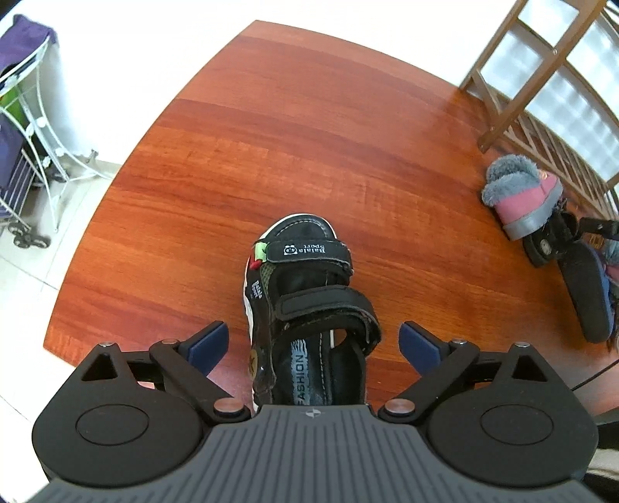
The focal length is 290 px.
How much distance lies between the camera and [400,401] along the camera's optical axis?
6.3 centimetres

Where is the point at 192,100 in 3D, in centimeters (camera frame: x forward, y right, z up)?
(33.0, -16.7, 21.0)

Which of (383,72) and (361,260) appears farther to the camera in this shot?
(383,72)

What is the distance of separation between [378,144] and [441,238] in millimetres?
152

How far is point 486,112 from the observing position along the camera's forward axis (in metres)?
0.53

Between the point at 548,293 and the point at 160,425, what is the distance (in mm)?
499

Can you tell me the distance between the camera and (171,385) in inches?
2.83

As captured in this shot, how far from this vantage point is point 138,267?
228mm

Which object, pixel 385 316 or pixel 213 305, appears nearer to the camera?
pixel 213 305

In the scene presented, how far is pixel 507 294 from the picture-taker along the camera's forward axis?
1.041ft

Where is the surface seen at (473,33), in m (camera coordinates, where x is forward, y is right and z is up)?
(0.411, 0.338, 0.470)

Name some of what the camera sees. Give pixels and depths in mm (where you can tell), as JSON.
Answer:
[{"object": "red-brown wooden table", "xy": [270, 154], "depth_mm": 316}, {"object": "white wire cart", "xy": [27, 128]}]

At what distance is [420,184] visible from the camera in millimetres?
354

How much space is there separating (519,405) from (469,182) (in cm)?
41.0

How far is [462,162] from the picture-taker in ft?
1.32

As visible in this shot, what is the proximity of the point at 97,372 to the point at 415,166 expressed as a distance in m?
0.40

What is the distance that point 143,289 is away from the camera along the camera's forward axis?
0.729 ft

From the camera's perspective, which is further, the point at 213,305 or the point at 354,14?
the point at 354,14
